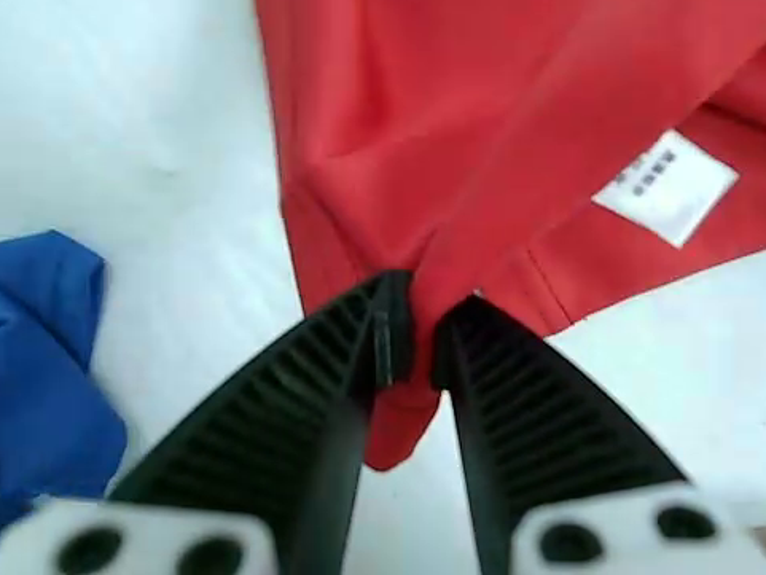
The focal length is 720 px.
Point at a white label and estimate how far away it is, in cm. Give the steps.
Location: (666, 183)
Opposite edges: (636, 223), (698, 147)
Apparent size = √((698 − 636)² + (223 − 147)²) = 98 px
Real size ≈ 2.8 cm
Distance from the camera = focal length × real size ÷ apparent size = 720 × 2.8 ÷ 98 = 20.6 cm
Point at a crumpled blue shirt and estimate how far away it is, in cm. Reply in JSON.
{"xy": [16, 386], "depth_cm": 21.3}
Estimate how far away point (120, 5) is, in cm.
20.5
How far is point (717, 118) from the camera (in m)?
0.200
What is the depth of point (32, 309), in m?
0.227
